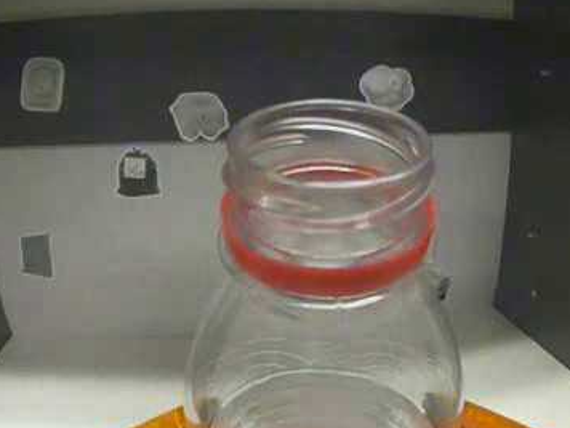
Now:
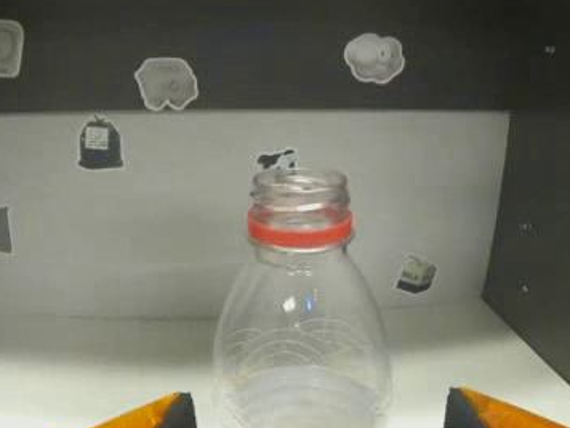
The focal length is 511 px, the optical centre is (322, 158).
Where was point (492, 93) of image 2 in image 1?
[495, 116]
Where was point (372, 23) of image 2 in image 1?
[384, 55]
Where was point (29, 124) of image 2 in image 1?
[69, 155]
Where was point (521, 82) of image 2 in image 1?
[520, 105]
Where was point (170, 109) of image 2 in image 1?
[203, 140]
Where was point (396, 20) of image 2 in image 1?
[405, 52]
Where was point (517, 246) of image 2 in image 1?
[525, 255]
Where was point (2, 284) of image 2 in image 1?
[42, 307]
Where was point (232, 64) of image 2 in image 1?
[257, 97]
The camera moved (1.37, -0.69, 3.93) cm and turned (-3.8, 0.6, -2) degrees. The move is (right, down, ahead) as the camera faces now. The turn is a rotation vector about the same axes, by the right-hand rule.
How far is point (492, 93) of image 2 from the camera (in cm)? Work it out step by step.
Same point in image 1: (495, 116)
Lens distortion: too large to triangulate
Estimated depth: about 43.4 cm
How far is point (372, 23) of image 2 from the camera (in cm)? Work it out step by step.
Same point in image 1: (384, 55)
Lens distortion: too large to triangulate
Estimated depth: about 39.8 cm
